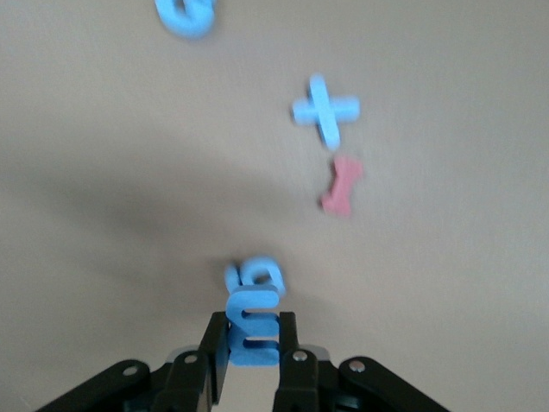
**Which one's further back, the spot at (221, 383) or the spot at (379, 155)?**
The spot at (379, 155).

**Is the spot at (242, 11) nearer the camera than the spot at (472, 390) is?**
Yep.

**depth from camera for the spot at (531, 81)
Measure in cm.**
19 cm.

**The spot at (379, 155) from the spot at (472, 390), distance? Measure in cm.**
17 cm.

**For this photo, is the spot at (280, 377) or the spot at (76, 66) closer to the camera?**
The spot at (280, 377).

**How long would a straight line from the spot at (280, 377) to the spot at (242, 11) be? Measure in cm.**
18 cm.

